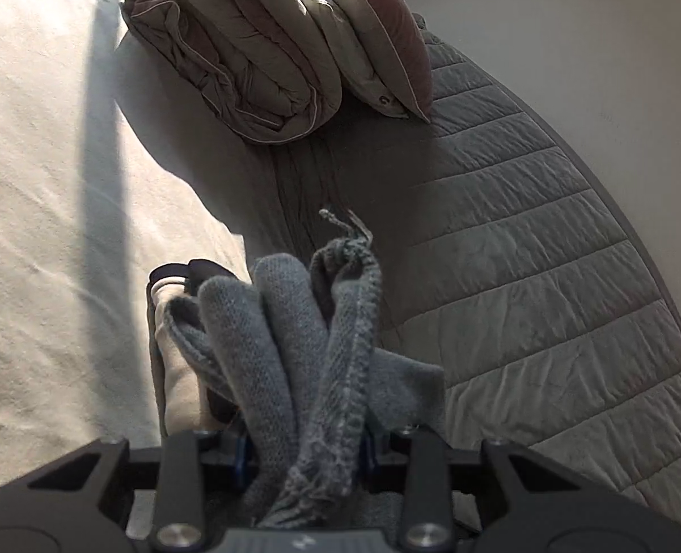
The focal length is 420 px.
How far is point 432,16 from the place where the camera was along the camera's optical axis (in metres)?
1.353

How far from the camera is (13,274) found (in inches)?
9.04

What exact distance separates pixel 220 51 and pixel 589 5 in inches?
53.08

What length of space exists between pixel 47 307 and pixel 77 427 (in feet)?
0.291

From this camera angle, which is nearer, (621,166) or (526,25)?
(621,166)

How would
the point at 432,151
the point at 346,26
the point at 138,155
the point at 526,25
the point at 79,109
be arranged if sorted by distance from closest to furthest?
the point at 79,109, the point at 138,155, the point at 346,26, the point at 432,151, the point at 526,25

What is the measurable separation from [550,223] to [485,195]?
0.141 m

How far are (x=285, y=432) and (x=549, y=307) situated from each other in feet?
2.157

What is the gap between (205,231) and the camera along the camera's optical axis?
518 mm

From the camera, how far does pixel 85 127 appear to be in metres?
0.374

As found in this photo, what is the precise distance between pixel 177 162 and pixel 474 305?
1.677 feet

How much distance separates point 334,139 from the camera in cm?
96.1

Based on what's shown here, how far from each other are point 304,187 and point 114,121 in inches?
19.36

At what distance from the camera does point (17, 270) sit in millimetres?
235

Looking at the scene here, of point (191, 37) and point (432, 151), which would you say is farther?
point (432, 151)

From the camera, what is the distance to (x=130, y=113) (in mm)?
476

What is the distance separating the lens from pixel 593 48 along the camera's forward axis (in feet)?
3.347

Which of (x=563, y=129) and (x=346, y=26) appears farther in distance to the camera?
(x=563, y=129)

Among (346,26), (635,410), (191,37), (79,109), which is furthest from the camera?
(346,26)

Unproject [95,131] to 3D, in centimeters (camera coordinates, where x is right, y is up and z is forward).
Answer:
(-26.1, 16.5, 38.8)

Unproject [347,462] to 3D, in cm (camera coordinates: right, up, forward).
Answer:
(0.3, -4.9, 10.6)

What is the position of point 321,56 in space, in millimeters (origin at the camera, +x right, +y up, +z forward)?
(-30, 450, 784)

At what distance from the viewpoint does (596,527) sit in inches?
2.16
